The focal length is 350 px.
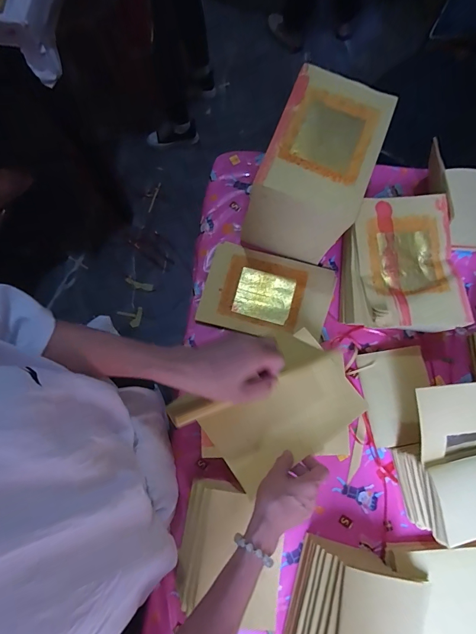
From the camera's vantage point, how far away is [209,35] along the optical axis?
1402mm

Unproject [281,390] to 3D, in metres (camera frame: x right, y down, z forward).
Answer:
(0.069, 0.119, 0.553)

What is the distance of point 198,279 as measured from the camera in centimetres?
67.6

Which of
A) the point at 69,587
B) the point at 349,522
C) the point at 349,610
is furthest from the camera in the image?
the point at 349,522

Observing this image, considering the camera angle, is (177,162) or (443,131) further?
(177,162)

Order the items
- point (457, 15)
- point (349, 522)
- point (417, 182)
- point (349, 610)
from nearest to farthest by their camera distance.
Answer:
1. point (349, 610)
2. point (349, 522)
3. point (417, 182)
4. point (457, 15)

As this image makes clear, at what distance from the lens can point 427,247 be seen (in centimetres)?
59.2

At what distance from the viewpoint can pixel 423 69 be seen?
46.18 inches

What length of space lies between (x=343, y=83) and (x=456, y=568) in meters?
0.77

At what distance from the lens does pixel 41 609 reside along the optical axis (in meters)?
0.19

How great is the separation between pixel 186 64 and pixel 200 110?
0.591 ft

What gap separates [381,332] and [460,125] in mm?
946

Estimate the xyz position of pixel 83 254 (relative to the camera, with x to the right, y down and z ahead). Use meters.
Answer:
(-0.669, -0.265, 1.503)

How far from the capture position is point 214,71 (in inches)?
58.40

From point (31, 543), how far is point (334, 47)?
81.19 inches

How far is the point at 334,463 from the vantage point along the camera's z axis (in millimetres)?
594

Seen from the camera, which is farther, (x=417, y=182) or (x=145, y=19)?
(x=145, y=19)

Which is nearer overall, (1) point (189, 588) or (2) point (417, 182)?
(1) point (189, 588)

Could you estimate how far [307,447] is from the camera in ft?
1.71

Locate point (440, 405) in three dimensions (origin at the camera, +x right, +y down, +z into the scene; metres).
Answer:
(0.285, 0.127, 0.494)

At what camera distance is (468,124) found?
3.823 ft

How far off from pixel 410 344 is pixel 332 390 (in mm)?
212

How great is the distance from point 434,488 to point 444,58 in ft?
4.19
